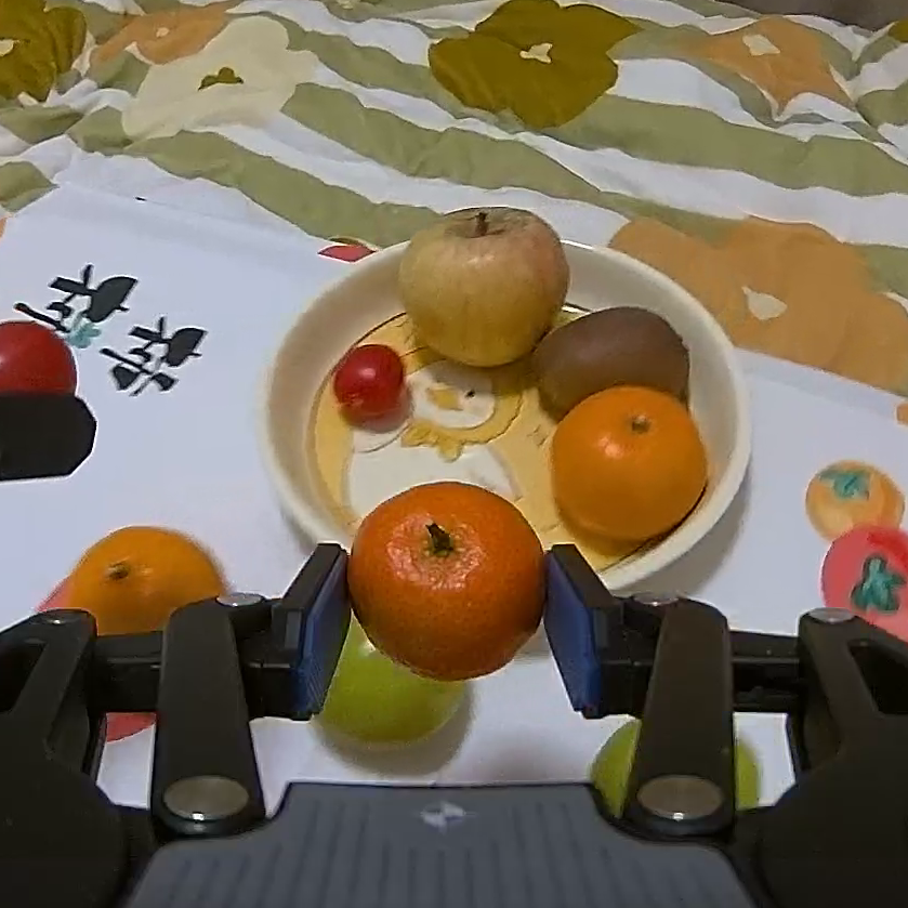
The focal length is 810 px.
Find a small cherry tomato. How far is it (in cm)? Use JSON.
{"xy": [369, 381], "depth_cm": 32.9}
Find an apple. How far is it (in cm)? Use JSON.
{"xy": [483, 287], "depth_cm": 32.2}
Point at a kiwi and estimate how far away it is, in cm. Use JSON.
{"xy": [610, 359], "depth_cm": 32.0}
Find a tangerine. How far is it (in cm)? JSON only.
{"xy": [445, 581], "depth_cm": 12.7}
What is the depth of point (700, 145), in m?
0.768
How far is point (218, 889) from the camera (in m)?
0.046
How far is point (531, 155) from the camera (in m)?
0.813
